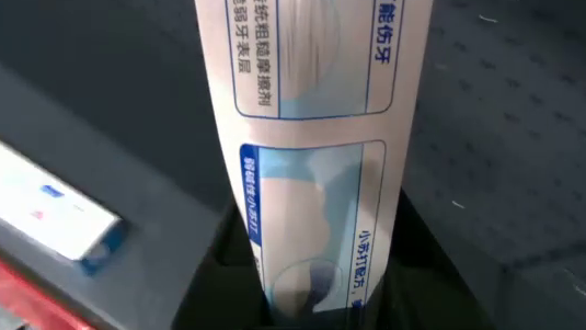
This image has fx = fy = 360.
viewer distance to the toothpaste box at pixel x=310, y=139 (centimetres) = 6.0
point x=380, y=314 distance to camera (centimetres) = 8.2
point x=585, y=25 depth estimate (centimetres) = 26.9
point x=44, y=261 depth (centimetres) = 27.7
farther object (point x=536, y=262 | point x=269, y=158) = point x=536, y=262
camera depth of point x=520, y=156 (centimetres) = 35.2
